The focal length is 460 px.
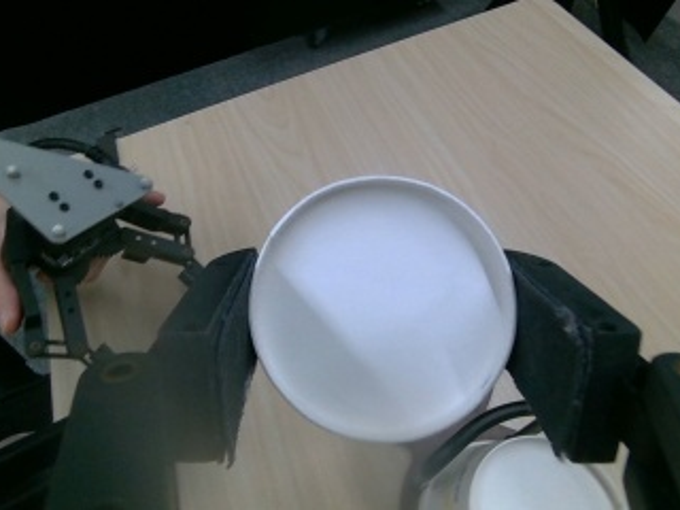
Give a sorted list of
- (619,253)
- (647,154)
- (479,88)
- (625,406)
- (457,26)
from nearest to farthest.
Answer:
1. (625,406)
2. (619,253)
3. (647,154)
4. (479,88)
5. (457,26)

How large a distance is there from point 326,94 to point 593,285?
1.018 feet

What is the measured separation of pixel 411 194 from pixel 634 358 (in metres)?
0.05

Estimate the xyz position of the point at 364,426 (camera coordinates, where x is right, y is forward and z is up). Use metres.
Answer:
(0.004, 0.085, -0.031)

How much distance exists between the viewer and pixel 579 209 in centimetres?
38.2

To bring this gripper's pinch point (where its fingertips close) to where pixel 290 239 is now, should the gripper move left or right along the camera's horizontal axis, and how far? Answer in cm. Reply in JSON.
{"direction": "left", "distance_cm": 1.8}

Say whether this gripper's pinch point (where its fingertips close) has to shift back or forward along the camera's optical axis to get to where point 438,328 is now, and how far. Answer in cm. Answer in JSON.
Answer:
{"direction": "back", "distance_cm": 2.4}

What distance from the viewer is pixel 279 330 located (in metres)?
0.09

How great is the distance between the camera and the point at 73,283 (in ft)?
0.90

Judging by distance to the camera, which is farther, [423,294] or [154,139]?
[154,139]

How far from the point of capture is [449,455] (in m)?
0.18

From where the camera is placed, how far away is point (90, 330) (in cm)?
36.9

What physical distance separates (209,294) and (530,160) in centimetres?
39.4

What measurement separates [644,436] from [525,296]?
0.095 feet

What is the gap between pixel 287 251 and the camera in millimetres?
91

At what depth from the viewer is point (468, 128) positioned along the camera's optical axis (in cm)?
43.8

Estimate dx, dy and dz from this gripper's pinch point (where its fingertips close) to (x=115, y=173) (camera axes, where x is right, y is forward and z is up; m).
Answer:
(-0.132, 0.142, 0.052)

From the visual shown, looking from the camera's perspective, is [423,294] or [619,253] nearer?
[423,294]

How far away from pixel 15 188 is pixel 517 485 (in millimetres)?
260

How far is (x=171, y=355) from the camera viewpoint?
0.227 feet

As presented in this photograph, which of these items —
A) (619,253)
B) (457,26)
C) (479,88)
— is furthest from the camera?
(457,26)

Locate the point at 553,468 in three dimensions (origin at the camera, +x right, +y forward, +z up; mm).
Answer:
(79, 169, -79)

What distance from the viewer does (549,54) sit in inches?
18.80

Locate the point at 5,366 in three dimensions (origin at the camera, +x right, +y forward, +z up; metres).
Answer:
(-0.389, 0.530, -0.130)

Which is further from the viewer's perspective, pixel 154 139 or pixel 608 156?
pixel 154 139

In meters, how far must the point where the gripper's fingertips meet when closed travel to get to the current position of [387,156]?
0.34
